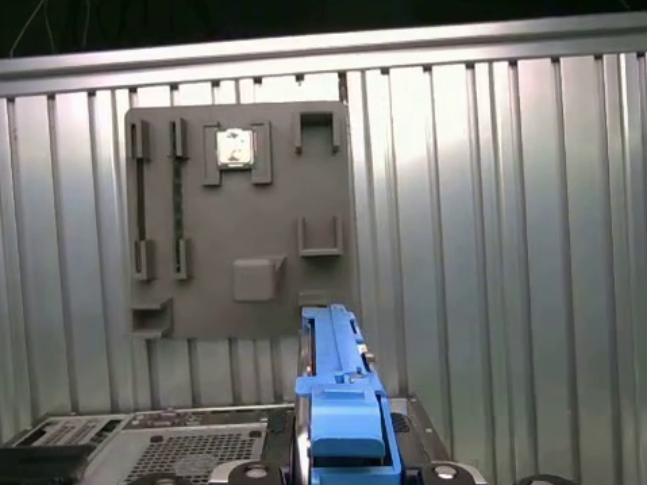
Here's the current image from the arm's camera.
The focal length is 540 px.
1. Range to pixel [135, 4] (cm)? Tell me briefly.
It's roughly 130.9cm from the lens.
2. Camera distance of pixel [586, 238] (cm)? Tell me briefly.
Pixel [586, 238] sits about 50.9cm away.
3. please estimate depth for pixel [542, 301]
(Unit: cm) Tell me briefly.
Estimated at 51.2cm.
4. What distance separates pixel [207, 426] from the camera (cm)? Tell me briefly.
The camera is 46.1cm from pixel [207, 426].
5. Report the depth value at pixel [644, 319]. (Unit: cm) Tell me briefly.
51.4cm or so.
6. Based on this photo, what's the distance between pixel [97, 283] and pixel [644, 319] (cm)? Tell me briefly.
Looks like 52.3cm.
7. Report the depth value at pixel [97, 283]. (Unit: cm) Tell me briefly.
Around 50.7cm.
